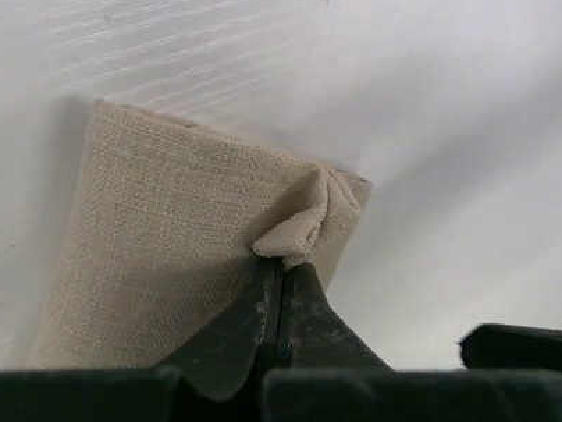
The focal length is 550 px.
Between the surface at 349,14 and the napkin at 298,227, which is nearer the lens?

The napkin at 298,227.

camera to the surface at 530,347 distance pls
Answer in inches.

Approx. 5.4 inches.

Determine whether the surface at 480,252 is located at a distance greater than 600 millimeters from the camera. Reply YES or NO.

NO.

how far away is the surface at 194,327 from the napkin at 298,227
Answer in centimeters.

Approx. 4.4 centimeters.

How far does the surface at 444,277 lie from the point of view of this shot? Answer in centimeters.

Approx. 24.0 centimeters.

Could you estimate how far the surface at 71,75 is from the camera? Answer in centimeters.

Approx. 13.1 centimeters.

